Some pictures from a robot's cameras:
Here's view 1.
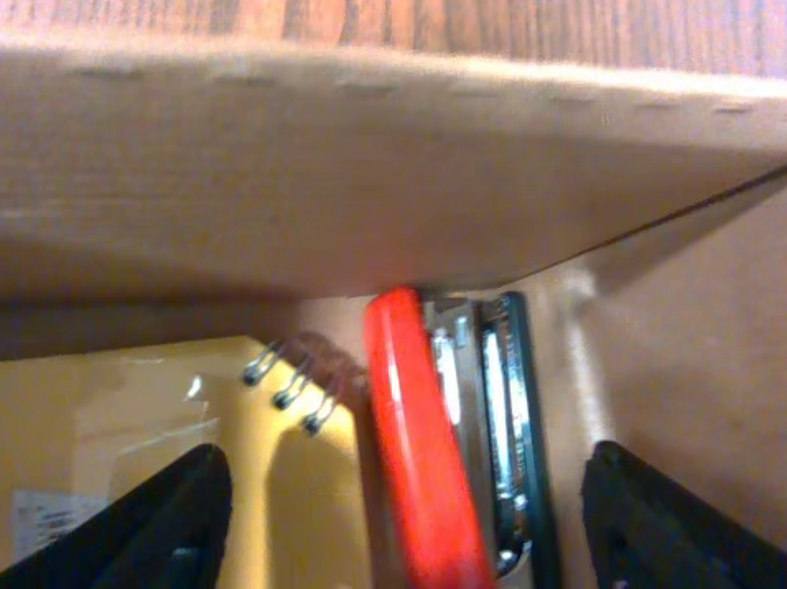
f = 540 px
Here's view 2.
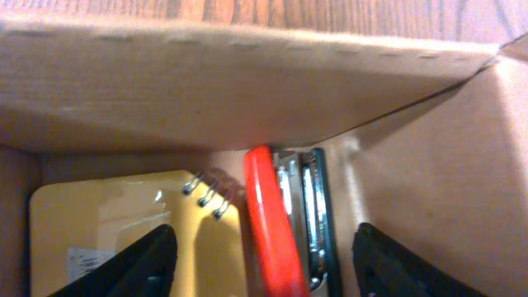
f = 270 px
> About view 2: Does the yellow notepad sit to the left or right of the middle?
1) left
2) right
1)
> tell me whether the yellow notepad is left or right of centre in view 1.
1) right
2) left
2)
